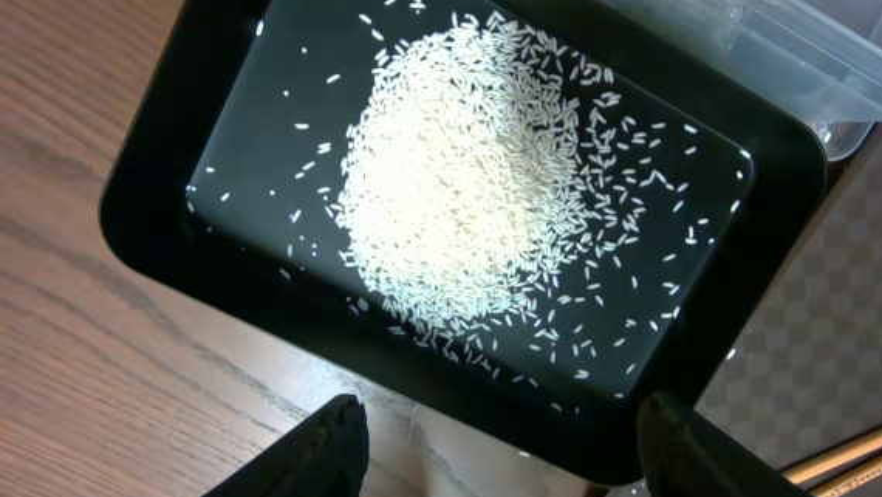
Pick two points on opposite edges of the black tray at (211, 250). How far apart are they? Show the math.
Actual span ≈ 27.7 cm
Edges: (171, 43), (750, 310)
Span in the image = sqrt((750 - 171)^2 + (310 - 43)^2) = 638 px
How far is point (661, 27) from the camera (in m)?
0.22
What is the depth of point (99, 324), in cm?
25.6
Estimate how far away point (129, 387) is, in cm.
26.2
